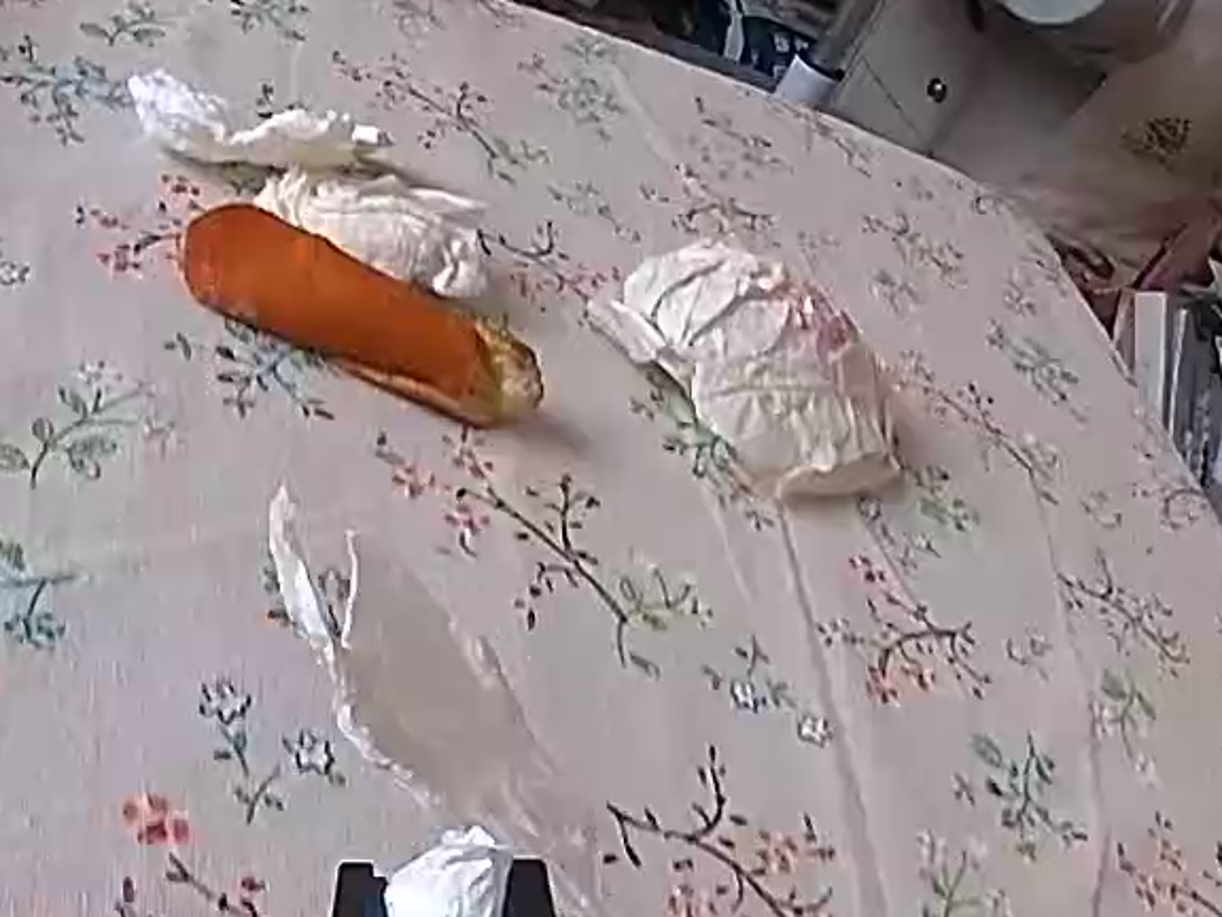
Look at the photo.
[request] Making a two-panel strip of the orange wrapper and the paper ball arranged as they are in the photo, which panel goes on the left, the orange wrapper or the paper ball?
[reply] The orange wrapper.
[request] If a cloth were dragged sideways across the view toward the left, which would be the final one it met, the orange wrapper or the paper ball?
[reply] The orange wrapper.
